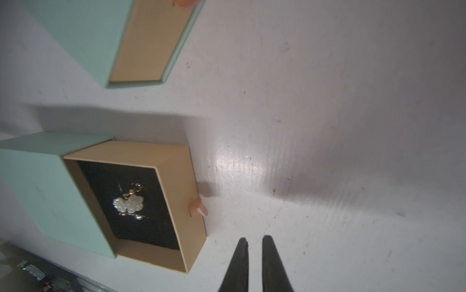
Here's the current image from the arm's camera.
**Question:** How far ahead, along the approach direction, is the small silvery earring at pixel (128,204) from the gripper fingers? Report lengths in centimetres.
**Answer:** 4 cm

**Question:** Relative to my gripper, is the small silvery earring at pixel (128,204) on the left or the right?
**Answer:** Left

